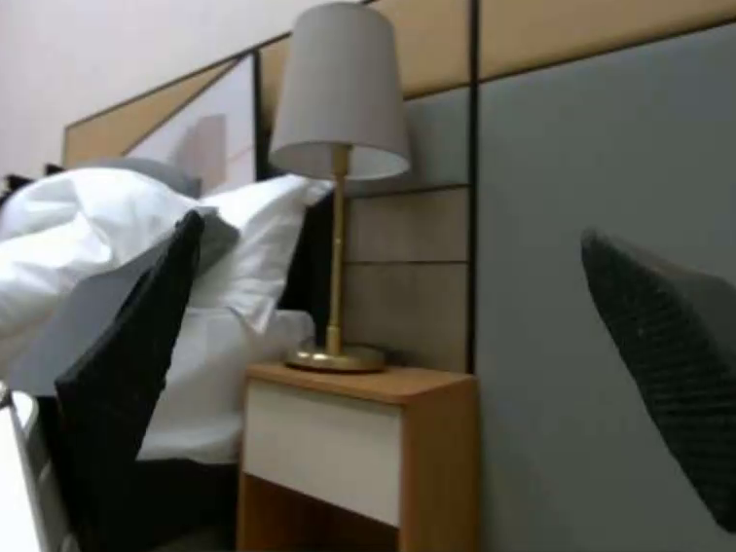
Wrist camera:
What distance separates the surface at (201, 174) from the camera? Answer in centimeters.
135.7 centimeters
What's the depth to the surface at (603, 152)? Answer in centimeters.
81.5 centimeters
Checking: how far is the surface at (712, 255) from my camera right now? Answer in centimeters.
71.8 centimeters
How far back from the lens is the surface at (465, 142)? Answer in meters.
0.963 meters
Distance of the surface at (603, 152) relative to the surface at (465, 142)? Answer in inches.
10.1 inches
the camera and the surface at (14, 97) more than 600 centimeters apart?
no
